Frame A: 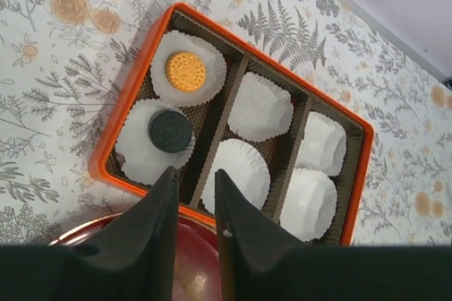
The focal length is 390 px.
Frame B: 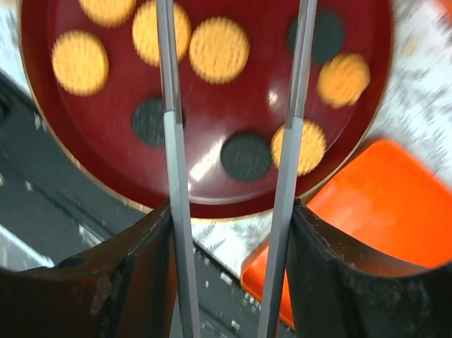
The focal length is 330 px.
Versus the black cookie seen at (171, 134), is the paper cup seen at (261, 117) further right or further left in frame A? right
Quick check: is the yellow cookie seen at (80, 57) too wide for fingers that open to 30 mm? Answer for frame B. yes
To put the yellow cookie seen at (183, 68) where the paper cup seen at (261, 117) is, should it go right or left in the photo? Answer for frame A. right
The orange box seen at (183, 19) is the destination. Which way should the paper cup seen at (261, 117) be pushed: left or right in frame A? left
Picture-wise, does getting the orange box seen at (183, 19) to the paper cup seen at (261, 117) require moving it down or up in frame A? down
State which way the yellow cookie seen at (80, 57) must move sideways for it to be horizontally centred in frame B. right
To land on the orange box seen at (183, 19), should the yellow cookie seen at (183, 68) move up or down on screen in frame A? up
